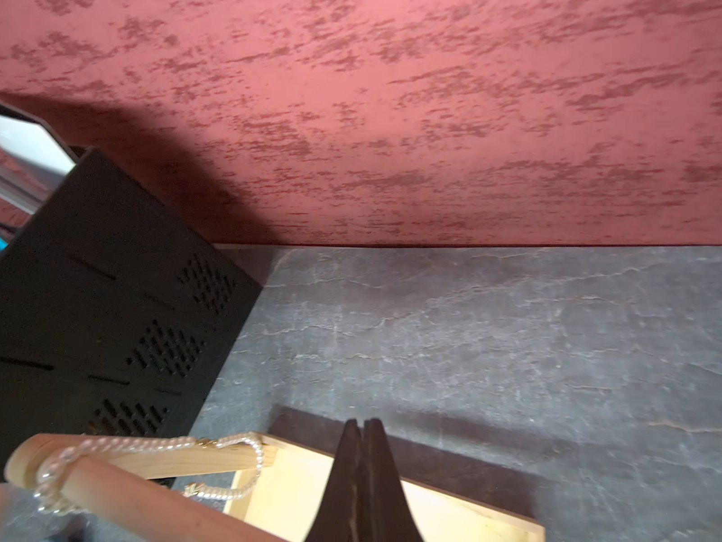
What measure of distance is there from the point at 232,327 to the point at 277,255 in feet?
0.43

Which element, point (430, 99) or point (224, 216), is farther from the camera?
point (224, 216)

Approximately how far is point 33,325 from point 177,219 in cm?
14.7

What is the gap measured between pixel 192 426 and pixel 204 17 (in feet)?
1.44

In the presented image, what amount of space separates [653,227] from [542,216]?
117 millimetres

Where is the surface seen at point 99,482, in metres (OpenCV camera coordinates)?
(-0.130, 0.098, 0.154)

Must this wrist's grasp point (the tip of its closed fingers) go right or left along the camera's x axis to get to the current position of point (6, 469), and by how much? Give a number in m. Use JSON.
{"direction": "left", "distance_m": 0.187}

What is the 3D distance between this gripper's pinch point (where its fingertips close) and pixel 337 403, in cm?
30.5

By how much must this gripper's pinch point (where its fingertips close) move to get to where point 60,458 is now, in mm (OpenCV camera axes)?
(-158, 42, 65)

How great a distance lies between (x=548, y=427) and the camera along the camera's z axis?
0.31m

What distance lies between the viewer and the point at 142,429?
0.35 m

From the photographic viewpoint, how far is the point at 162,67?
0.28 meters

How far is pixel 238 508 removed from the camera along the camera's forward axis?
0.34 meters

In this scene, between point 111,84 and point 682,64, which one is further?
point 111,84

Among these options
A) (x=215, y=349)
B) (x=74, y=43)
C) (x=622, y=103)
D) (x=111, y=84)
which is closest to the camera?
(x=622, y=103)

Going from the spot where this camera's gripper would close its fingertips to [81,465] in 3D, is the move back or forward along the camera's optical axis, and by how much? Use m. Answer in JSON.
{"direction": "forward", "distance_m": 0.064}

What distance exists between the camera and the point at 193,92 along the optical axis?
30.0cm

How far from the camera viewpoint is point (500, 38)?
0.21 metres

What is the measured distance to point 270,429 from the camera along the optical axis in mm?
390

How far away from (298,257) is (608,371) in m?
0.42

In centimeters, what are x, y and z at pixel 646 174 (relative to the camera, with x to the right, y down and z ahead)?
(26.9, -8.5, 28.3)

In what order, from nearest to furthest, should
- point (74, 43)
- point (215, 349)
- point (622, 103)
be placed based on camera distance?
point (622, 103)
point (74, 43)
point (215, 349)

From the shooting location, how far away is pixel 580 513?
0.28 m

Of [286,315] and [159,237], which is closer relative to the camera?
[159,237]

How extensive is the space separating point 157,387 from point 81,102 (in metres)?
0.32

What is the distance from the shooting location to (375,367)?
38.8 cm

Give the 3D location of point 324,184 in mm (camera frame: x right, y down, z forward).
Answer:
(-47, -102, 385)
